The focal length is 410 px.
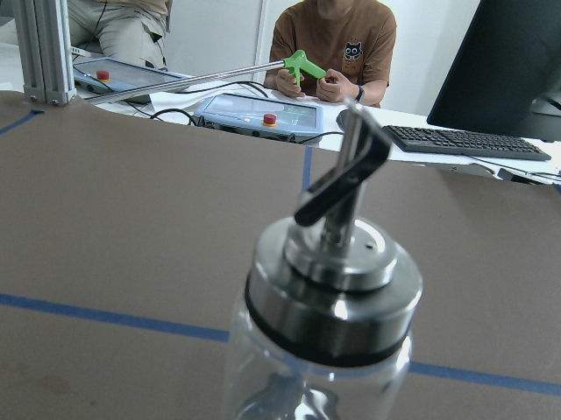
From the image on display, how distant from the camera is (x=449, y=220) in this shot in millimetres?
507

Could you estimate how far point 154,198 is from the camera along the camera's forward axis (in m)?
0.445

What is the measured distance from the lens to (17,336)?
0.271 m

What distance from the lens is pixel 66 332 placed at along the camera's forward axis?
280 mm

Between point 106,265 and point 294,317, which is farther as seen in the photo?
point 106,265

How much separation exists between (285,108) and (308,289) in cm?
96.7

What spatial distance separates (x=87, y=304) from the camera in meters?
0.304

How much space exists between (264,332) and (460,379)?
247 mm

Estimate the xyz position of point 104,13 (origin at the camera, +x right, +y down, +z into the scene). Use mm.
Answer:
(-641, -709, 1466)

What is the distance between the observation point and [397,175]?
1.984 ft

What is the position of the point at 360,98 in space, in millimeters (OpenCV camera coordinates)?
(255, -355, 1304)

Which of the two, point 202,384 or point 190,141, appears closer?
point 202,384

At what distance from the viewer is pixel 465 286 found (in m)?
0.398

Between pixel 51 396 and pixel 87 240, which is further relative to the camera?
pixel 87 240

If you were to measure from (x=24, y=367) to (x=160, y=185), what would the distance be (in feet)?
0.826

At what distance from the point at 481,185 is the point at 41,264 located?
587 millimetres

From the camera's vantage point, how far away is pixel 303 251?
113 mm

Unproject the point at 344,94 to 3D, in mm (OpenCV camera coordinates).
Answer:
(193, -355, 1252)

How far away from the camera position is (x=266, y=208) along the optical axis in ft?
1.518

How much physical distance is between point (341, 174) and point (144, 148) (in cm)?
48.7

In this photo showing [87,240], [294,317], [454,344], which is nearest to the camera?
[294,317]

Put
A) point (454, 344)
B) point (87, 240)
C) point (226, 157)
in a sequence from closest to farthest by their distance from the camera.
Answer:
point (454, 344)
point (87, 240)
point (226, 157)

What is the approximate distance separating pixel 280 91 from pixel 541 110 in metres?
0.725
